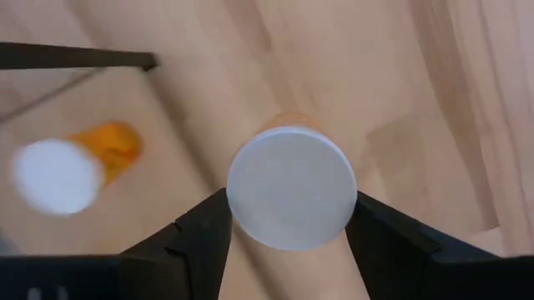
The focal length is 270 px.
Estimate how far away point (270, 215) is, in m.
0.089
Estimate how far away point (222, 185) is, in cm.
26.7
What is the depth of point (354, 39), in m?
0.219
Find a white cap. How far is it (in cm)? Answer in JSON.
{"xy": [292, 190], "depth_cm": 8.6}
